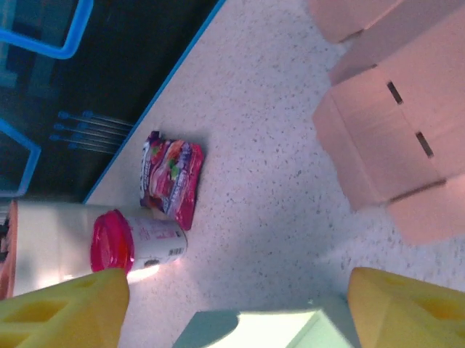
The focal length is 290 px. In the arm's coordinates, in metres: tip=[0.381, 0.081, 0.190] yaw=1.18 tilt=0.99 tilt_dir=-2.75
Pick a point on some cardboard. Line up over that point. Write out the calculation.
Cardboard: pixel (339, 18)
Going straight down, the gripper lands at: (410, 248)
Error right in the picture ≈ -0.031 m
Error up in the picture ≈ 0.208 m
Picture right, in the arm's axes = (cos(yaw), sin(yaw)) = (cos(1.18), sin(1.18)) = (0.381, 0.925)
Picture up, in the arm's axes = (-sin(yaw), cos(yaw)) = (-0.925, 0.381)
Move = error right · picture right + error up · picture up = -0.031 · (0.381, 0.925) + 0.208 · (-0.925, 0.381) = (-0.204, 0.051) m
New position = tip + move = (0.381, 0.081) + (-0.204, 0.051) = (0.177, 0.132) m
Length of the move = √((-0.204)² + 0.051²) = 0.210 m
Lined up already (within 0.02 m)? 0.210 ≥ 0.02, so no
